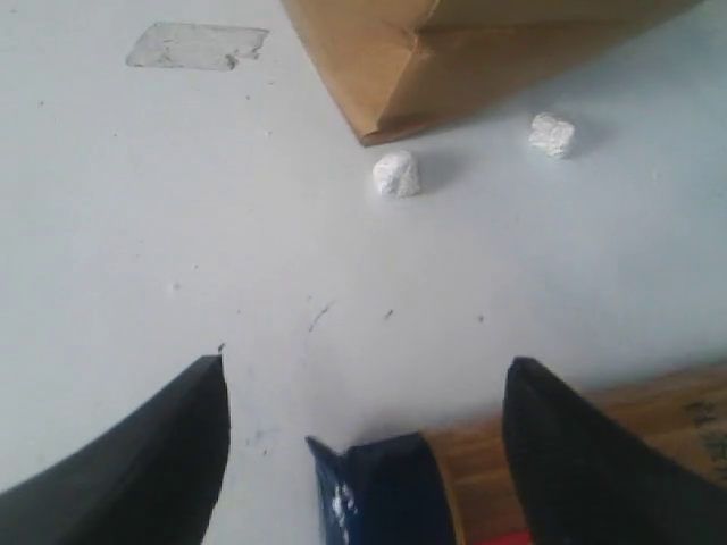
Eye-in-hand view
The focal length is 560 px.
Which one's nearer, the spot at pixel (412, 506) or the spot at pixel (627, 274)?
the spot at pixel (412, 506)

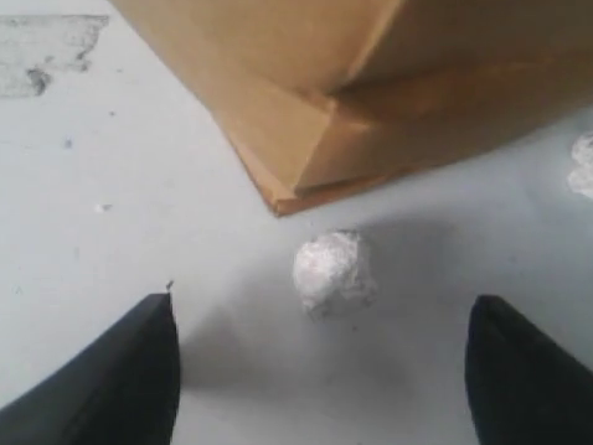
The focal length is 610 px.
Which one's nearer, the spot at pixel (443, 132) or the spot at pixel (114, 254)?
the spot at pixel (443, 132)

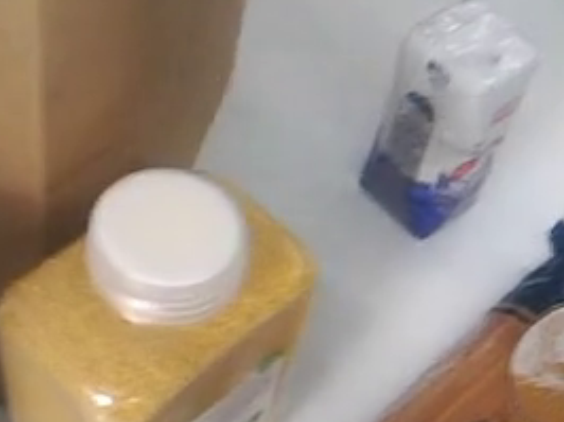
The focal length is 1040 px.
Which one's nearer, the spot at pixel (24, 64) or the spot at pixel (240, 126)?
the spot at pixel (24, 64)

